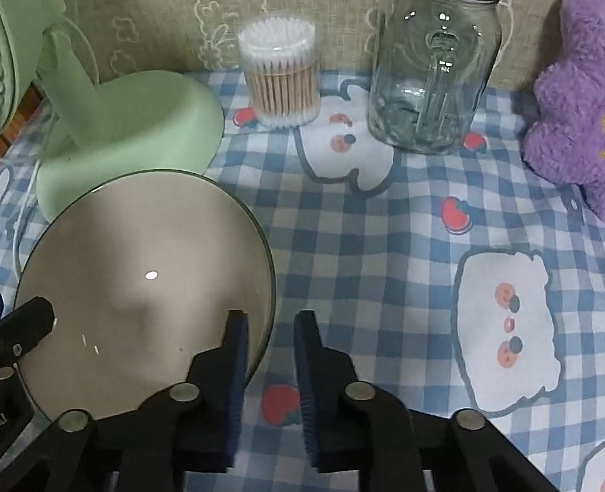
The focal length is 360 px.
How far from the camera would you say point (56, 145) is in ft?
0.796

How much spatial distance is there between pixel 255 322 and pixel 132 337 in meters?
0.076

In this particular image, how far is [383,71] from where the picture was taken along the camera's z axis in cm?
20.3

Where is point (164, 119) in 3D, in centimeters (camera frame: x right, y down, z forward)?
(-10.3, -9.6, 24.6)

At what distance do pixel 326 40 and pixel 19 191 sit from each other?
0.305 metres

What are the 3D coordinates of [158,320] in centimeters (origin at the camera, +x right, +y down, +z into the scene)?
(-7.3, 3.9, 17.1)

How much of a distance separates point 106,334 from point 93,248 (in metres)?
0.045

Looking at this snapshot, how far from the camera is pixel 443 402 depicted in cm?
17.1

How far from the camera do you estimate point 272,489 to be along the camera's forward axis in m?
0.154

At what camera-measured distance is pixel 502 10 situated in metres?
0.209

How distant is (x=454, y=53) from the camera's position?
0.160 meters

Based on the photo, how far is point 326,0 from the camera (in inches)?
9.18

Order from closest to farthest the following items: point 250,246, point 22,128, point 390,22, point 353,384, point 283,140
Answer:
point 353,384 < point 250,246 < point 390,22 < point 283,140 < point 22,128

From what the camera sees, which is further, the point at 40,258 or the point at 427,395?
the point at 427,395

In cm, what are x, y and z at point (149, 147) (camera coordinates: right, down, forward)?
(-10.9, -7.0, 23.4)

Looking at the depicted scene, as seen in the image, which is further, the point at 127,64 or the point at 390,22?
the point at 127,64

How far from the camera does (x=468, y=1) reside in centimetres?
13.6

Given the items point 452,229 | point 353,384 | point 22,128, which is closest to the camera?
point 353,384

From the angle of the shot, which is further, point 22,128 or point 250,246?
point 22,128

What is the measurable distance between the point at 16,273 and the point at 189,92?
0.658 feet

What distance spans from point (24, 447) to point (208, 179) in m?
0.211

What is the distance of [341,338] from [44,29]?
246mm

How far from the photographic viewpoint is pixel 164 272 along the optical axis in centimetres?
17.5
